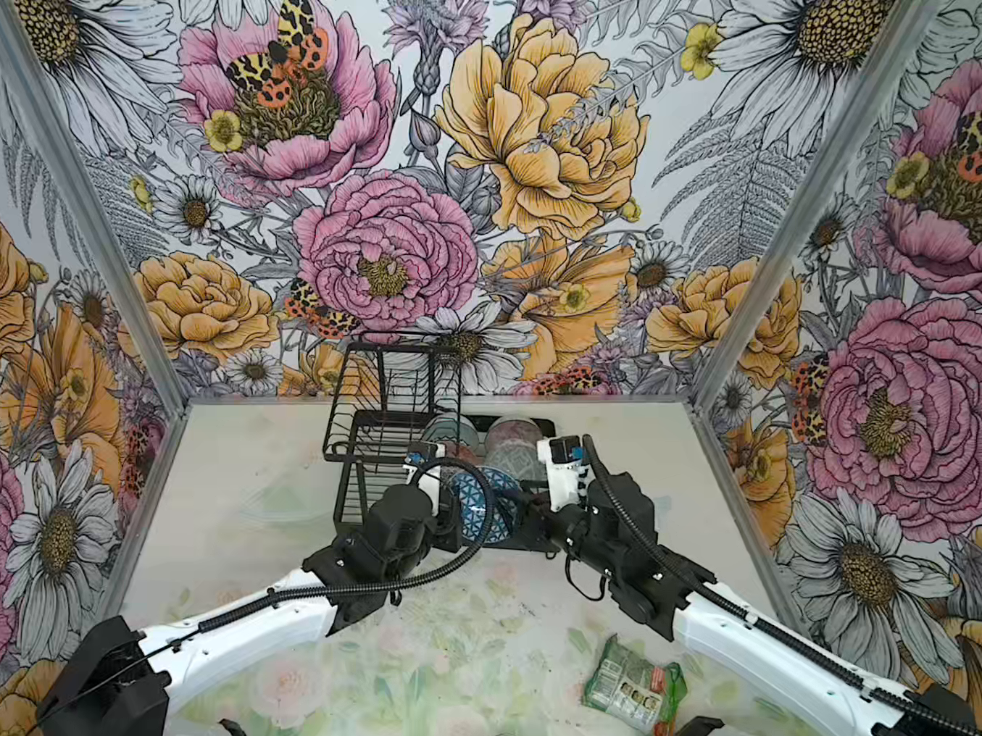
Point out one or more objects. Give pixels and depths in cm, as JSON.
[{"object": "green snack packet", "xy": [644, 695], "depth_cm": 80.5}]
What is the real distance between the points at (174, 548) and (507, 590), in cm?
60.3
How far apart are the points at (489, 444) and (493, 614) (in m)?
0.33
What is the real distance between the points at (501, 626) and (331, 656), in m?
0.28
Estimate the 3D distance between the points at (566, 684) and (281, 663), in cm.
44.6
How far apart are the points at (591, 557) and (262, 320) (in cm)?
80.0
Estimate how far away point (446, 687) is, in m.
0.84
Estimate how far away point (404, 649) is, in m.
0.89
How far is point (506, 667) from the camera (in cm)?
86.6
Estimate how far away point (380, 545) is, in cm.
58.8
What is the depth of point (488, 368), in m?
1.22
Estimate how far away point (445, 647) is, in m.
0.88
